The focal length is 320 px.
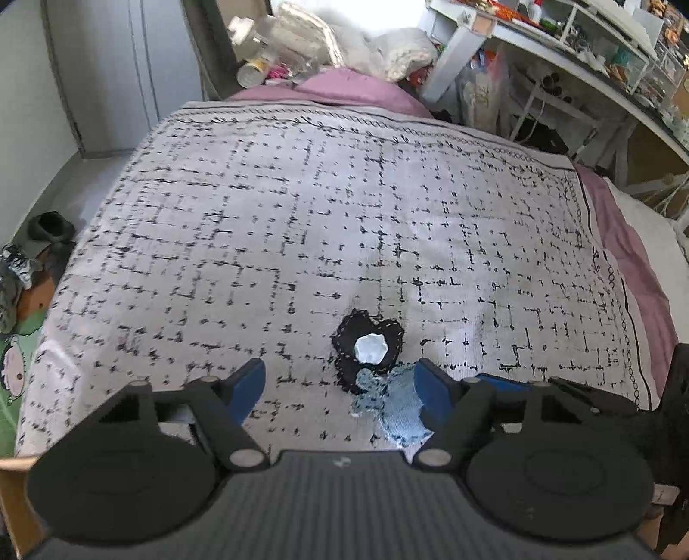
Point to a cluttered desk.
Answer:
(581, 51)

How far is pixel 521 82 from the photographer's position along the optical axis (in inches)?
28.02

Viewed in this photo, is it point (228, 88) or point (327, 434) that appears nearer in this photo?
point (327, 434)

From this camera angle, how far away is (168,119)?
438 millimetres

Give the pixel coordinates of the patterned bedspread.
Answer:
(344, 215)

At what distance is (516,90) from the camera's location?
773 millimetres

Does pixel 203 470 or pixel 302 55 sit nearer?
pixel 203 470

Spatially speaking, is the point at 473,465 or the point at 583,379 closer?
the point at 473,465

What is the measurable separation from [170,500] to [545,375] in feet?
1.089

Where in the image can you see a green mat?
[13, 357]

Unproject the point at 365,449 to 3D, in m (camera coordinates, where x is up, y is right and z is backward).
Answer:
(-0.128, 0.019, -0.232)

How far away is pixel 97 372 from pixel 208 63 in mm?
607

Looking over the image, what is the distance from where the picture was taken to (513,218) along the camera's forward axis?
384 millimetres

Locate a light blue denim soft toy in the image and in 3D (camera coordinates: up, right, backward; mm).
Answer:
(398, 409), at (-92, 43, -230)

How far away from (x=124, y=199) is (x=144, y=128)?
1.000 meters

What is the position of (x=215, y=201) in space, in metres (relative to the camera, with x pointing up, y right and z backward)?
(0.102, -0.148, -0.350)

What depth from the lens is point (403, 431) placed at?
0.223 m

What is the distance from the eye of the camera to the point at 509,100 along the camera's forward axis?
29.67 inches

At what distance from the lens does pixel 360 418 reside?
0.805ft

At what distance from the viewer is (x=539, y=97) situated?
26.31 inches

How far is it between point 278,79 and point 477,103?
0.543m
